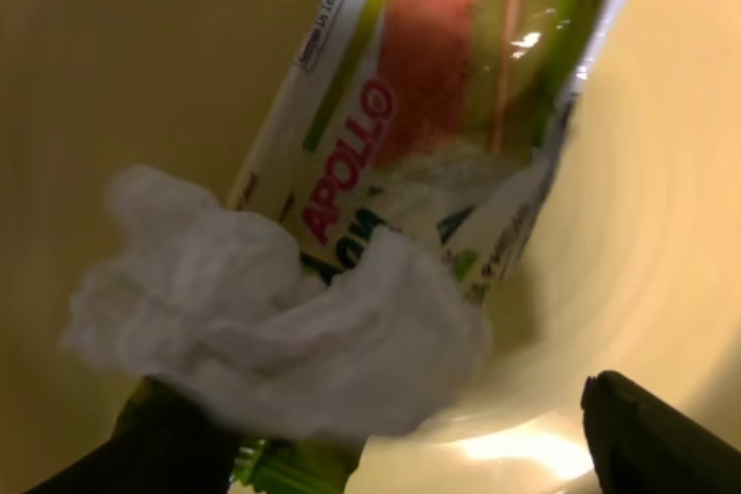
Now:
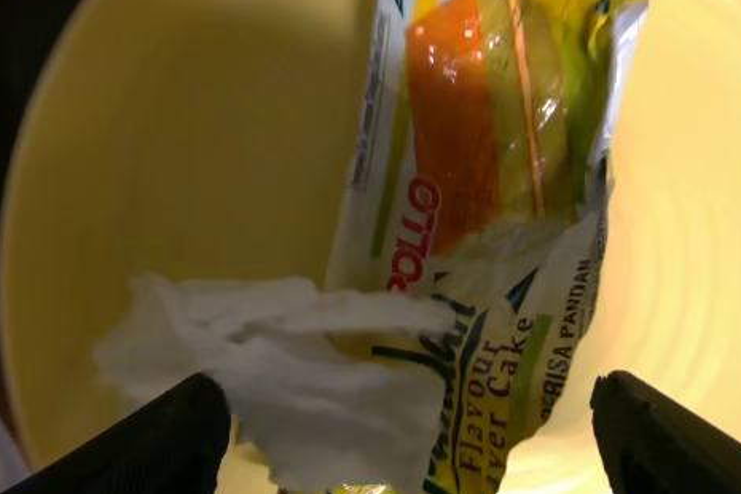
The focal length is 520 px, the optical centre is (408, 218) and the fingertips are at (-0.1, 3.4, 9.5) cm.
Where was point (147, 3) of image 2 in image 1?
out of view
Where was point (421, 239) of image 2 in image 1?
[364, 147]
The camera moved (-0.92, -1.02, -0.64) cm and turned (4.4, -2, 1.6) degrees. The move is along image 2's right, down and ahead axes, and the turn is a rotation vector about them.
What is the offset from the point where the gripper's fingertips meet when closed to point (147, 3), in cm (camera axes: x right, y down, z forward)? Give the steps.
Same point in image 1: out of view, so can't triangulate
Estimated depth ≈ 9.4 cm
Right of the camera = (x − centre x) × depth ÷ focal length = (147 − 408) × 9.4 ÷ 520 = -4.7 cm
Down from the camera = (y − centre y) × depth ÷ focal length = (3 − 218) × 9.4 ÷ 520 = -3.9 cm
From the fingertips = (right, down, depth) − fingertips = (-4.7, -3.9, 9.4) − (-0.1, 3.4, 9.5) = (-4.6, -7.3, -0.1) cm
Between the fingers? no
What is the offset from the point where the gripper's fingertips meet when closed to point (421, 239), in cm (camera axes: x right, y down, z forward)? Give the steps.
Same point in image 1: (364, 147)
Lens distortion: small
With the camera's turn undone = (364, 147) rotated by (-4.4, 2, -1.6) degrees = (381, 188)
Parallax in y = 188 − 239 = -51 px
Pixels from centre = 188 − 218 = -30 px
Depth = (focal length × move down − pixels from centre × move ahead) ÷ parallax = (520 × (-1.02) − (-30) × (-0.64)) ÷ (-51) = (-530.4 − 19.2) ÷ (-51) = -549.6 ÷ (-51) = 10.8 cm
Right of the camera = (x − centre x) × depth ÷ focal length = (421 − 408) × 10.8 ÷ 520 = 0.3 cm
Down from the camera = (y − centre y) × depth ÷ focal length = (239 − 218) × 10.8 ÷ 520 = 0.4 cm
From the fingertips = (right, down, depth) − fingertips = (0.3, 0.4, 10.8) − (-0.1, 3.4, 9.5) = (0.4, -3.0, 1.3) cm
Between the fingers? no
